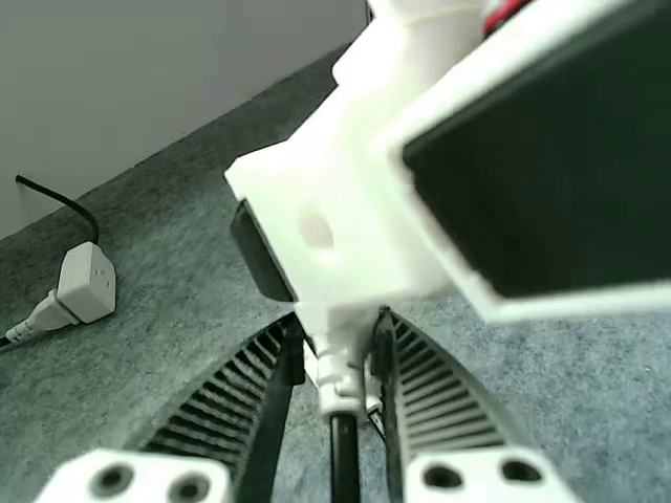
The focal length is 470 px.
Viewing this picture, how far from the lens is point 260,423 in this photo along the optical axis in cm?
8.8

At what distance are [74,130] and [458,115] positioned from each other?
18.66 inches

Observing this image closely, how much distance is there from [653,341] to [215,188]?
14.01 inches

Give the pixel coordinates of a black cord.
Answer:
(345, 461)

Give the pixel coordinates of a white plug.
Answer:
[339,384]

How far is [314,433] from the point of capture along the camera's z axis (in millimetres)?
226

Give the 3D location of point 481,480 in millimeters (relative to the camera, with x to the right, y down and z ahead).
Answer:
(22, 34, 72)

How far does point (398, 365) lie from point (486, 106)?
0.06m

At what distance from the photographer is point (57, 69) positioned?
1.373 feet

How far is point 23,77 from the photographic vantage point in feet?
1.33

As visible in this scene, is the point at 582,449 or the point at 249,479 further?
the point at 582,449

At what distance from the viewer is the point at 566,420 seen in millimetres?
209

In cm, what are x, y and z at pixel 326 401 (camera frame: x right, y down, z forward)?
(-0.2, 3.5, 11.2)

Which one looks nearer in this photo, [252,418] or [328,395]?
[252,418]

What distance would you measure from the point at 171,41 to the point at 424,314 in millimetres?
377

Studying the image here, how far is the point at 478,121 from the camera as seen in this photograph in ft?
0.21

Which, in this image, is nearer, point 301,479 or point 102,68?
point 301,479

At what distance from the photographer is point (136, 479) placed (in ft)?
0.23

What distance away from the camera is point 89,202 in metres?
0.47
